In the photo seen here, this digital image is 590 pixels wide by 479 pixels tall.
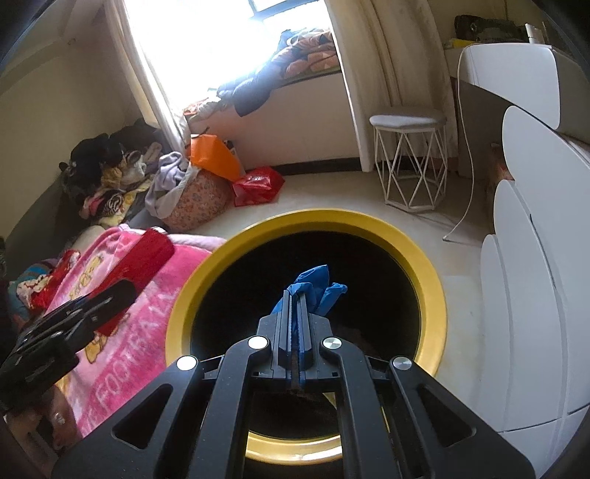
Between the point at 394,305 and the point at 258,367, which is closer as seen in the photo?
the point at 258,367

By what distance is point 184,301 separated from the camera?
0.227m

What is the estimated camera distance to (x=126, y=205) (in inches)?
54.57

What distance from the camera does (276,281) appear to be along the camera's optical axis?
30.4 cm

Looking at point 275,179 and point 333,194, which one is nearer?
point 333,194

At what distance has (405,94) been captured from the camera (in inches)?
32.65

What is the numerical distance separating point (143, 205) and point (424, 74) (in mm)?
1994

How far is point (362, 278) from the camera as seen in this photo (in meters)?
0.264

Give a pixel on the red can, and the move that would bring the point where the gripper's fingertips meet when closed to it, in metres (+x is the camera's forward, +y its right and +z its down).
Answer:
[148,254], offset (0.011, -0.108, -0.027)

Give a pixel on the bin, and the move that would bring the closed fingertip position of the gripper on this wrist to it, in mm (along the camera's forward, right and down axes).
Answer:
[431, 280], offset (35, 115, -4)

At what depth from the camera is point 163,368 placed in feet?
0.684

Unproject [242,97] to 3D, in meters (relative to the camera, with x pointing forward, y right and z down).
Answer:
(1.205, -0.327, -0.921)

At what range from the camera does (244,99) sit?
1212mm

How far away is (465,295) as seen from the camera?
58.9 centimetres

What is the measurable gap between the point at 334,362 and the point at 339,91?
4.286 ft

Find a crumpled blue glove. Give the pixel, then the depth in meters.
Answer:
(317,286), 0.142 meters

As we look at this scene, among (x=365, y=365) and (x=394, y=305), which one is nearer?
(x=365, y=365)

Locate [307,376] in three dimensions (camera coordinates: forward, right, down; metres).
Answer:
(0.068, 0.005, 0.046)

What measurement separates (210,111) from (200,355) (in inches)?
67.65

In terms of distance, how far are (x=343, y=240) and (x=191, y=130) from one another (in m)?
1.883
